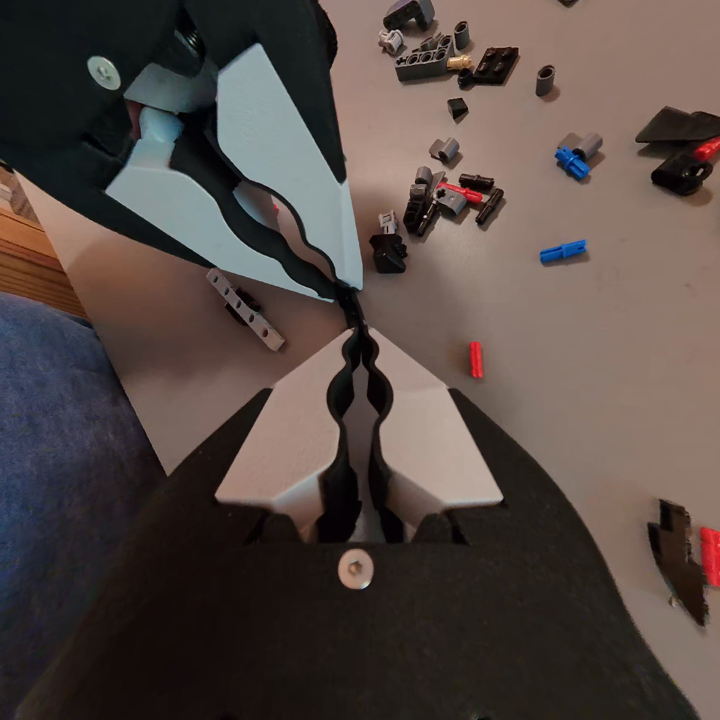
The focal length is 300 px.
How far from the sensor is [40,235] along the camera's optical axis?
2.003 ft

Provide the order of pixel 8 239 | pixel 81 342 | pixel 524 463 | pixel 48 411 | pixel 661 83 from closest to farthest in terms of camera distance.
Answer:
pixel 524 463
pixel 661 83
pixel 48 411
pixel 81 342
pixel 8 239

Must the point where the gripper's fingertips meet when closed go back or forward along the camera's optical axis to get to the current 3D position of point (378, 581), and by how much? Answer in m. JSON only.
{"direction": "back", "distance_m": 0.104}

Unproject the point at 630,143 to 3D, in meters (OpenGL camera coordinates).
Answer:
(0.110, 0.088, -0.123)

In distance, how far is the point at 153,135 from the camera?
9.6 cm

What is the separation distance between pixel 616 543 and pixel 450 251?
0.433 feet

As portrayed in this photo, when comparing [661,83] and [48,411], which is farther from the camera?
[48,411]

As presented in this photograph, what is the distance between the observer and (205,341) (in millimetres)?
211

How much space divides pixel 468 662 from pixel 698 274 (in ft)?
0.47

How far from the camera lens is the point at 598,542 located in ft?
0.35

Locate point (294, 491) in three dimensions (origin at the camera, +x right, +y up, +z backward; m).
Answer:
(-0.014, -0.028, -0.065)

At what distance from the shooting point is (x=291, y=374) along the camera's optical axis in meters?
0.10

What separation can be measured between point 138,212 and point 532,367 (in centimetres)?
15.6

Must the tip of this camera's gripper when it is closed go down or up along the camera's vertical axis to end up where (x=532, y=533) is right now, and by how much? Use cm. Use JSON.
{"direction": "down", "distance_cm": 4.8}

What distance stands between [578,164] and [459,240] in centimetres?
5.3

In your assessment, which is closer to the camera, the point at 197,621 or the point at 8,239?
the point at 197,621

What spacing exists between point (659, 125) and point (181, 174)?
6.78 inches

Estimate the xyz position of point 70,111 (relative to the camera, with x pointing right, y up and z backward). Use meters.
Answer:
(-0.070, 0.060, -0.073)

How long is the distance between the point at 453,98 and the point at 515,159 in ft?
0.18

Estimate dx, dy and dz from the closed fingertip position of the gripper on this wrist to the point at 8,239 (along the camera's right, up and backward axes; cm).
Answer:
(-63.2, 20.2, -39.1)

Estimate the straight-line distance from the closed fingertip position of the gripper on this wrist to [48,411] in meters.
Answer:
0.19

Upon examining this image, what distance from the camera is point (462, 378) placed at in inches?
5.32

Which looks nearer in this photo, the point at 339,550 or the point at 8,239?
the point at 339,550

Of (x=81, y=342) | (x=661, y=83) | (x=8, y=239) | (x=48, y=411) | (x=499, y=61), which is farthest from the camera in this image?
(x=8, y=239)

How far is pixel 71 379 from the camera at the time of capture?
0.683 feet

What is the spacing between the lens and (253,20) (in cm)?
6.8

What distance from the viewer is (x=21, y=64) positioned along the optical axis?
0.07 meters
